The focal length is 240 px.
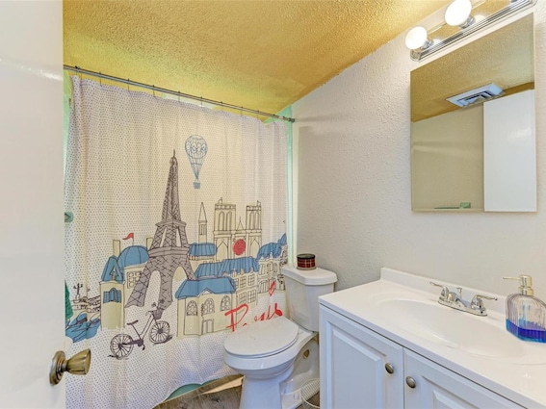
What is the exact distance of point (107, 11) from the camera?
44.5 inches

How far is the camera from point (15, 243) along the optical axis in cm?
38

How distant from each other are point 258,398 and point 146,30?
2.09 m

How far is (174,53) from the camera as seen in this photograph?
1.41m

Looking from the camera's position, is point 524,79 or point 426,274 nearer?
point 524,79

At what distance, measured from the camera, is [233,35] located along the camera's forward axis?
1.26 m

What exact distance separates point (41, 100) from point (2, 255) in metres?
0.33

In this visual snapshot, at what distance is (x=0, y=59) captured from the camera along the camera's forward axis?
35 centimetres

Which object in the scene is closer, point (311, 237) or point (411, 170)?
point (411, 170)

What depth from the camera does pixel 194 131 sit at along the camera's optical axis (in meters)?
1.64

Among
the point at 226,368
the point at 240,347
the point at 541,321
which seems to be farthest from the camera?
the point at 226,368

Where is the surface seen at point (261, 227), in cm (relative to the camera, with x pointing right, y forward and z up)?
(-9, 190, -19)

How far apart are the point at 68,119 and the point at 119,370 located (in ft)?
4.68

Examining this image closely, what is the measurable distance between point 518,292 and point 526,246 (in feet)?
0.54

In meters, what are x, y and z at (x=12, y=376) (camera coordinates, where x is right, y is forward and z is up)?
(-0.38, 0.35, -0.25)

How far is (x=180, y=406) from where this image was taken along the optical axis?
153cm

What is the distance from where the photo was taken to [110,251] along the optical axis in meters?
1.36

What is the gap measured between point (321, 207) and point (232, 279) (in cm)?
85

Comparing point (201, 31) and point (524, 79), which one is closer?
point (524, 79)

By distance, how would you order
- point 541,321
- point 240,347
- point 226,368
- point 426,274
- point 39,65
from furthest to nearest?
point 226,368, point 240,347, point 426,274, point 541,321, point 39,65

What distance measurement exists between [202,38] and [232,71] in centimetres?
33

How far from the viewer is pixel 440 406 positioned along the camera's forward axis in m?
0.65

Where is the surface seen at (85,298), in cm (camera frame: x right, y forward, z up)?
(-101, 130, -51)
